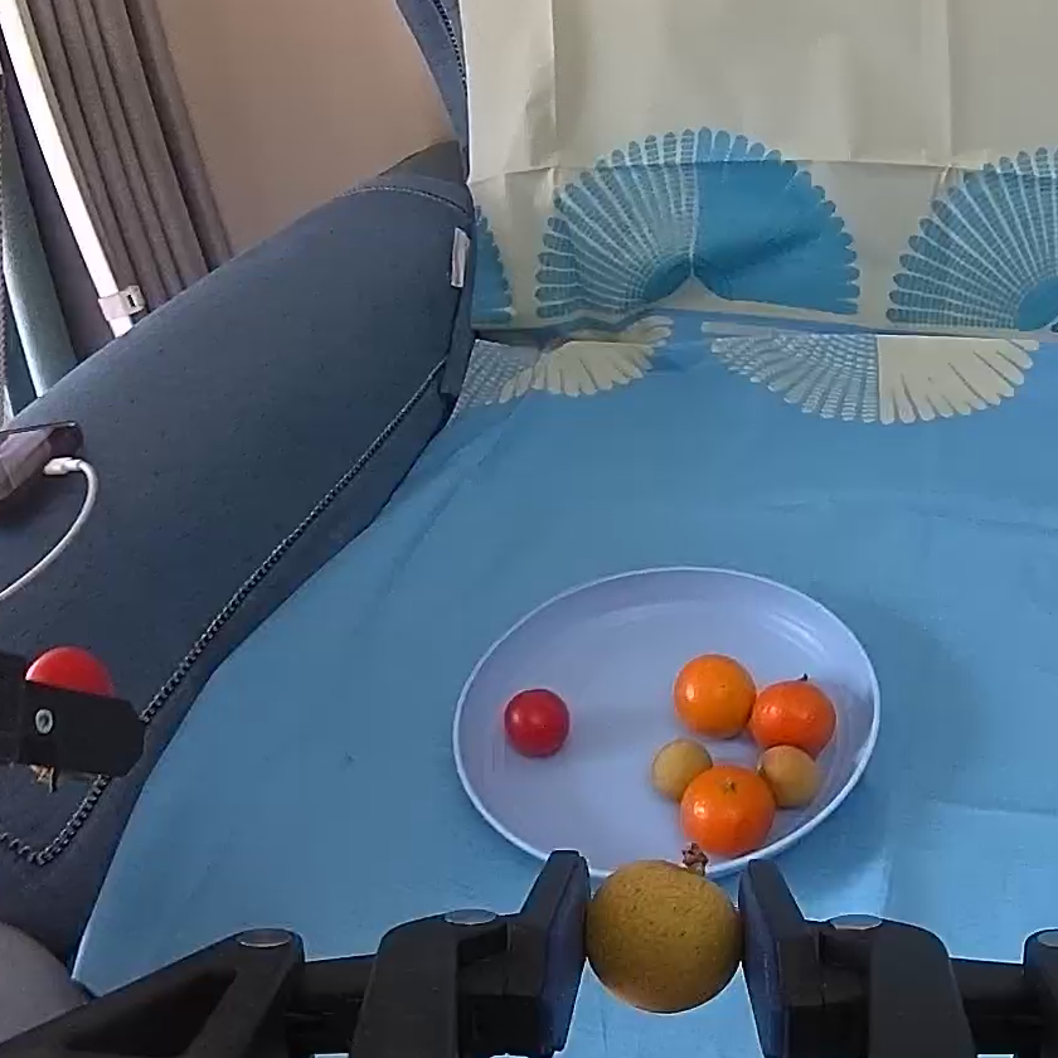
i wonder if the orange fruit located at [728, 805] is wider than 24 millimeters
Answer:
yes
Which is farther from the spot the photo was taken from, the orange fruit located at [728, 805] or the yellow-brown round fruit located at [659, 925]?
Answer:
the orange fruit
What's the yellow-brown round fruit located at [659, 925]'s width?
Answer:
22 millimeters
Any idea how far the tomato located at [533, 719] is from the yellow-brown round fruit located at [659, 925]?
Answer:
313 millimeters
